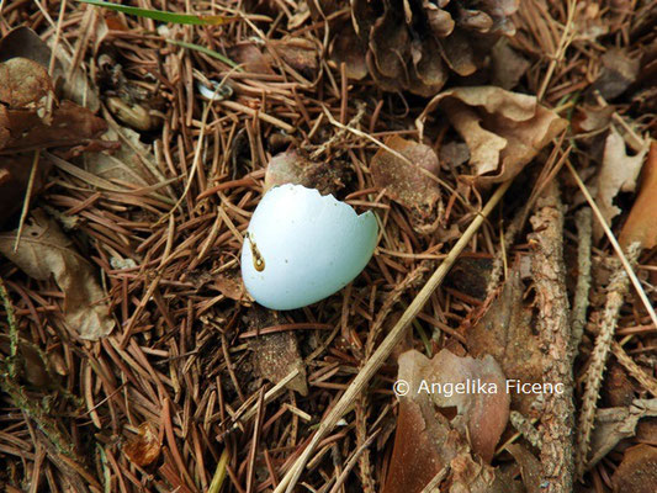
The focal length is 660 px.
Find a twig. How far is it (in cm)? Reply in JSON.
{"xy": [600, 356], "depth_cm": 10.5}
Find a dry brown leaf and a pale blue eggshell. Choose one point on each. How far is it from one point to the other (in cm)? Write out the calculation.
Dry brown leaf: pixel (497, 128), depth ≈ 12.1 cm
Pale blue eggshell: pixel (305, 247), depth ≈ 10.1 cm
Offset in the image plane ≈ 4.1 cm
Depth offset = 12.1 - 10.1 = 2.0 cm
Straight-line distance = √(offset in the image plane² + depth offset²) = √(4.1² + 2.0²) = 4.6 cm
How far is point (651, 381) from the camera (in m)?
0.10
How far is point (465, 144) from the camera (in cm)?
12.1
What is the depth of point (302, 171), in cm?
11.2
